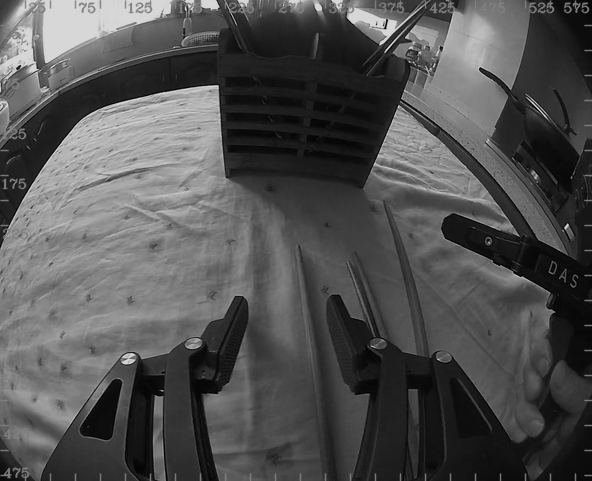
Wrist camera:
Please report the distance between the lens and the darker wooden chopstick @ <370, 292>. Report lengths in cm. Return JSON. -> {"estimate_cm": 14.6}
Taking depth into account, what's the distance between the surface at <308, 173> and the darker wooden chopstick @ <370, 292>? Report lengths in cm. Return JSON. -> {"estimate_cm": 13.1}
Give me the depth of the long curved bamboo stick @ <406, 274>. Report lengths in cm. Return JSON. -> {"estimate_cm": 16.0}
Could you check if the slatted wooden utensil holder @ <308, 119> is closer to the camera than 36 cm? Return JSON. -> {"estimate": true}
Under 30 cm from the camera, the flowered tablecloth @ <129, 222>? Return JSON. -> {"estimate": true}
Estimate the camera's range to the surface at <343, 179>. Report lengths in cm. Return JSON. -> {"estimate_cm": 22.3}
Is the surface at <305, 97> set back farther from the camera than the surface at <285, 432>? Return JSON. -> {"estimate": true}
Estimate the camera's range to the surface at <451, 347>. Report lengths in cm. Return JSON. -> {"estimate_cm": 12.5}
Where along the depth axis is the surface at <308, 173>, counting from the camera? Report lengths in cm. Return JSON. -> {"estimate_cm": 21.9}
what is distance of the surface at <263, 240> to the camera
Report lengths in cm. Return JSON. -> {"estimate_cm": 16.4}
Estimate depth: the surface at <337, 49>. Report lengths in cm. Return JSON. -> {"estimate_cm": 14.9}
